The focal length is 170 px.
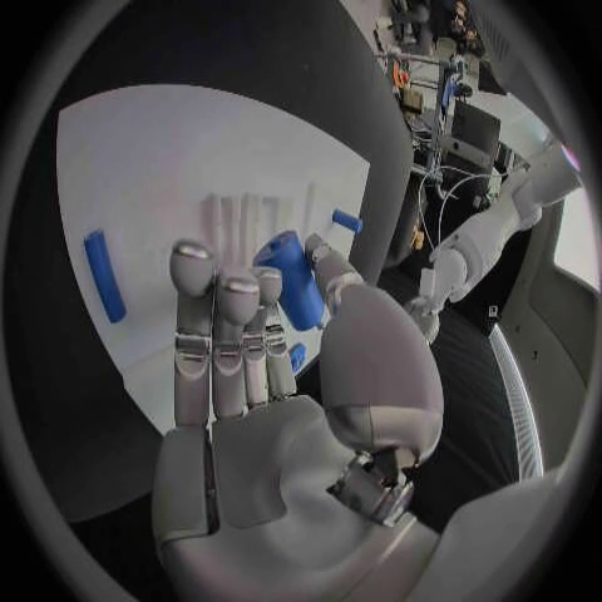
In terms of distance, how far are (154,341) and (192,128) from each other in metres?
0.135

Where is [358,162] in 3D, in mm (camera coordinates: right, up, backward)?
(95, 171, -217)

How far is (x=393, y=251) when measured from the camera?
1221mm

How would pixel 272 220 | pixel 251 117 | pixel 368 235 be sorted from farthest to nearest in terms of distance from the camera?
pixel 368 235 > pixel 272 220 > pixel 251 117

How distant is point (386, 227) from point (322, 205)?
390 mm

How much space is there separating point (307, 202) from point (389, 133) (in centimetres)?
27.9

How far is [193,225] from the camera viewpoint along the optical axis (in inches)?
4.21

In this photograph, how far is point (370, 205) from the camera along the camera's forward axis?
0.321 m

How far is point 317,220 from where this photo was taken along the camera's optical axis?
20.3 cm

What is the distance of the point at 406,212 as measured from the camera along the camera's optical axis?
1085mm

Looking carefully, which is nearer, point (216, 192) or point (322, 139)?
point (216, 192)

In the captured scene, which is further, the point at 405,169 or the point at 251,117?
the point at 405,169

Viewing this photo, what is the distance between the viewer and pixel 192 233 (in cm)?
10.9

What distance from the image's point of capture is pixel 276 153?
0.127 metres

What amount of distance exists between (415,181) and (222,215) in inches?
56.15

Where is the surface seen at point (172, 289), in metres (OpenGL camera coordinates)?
(-0.098, 0.008, -0.113)

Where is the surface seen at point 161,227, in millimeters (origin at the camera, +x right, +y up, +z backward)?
(-92, 40, -90)

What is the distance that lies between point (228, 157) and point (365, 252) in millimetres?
390

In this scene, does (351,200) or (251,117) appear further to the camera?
(351,200)

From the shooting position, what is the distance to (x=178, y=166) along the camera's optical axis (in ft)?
0.267

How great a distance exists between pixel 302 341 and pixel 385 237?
42.0cm

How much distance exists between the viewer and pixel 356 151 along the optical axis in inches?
8.36

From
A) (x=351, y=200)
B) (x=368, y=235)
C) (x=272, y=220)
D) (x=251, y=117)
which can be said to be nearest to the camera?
(x=251, y=117)
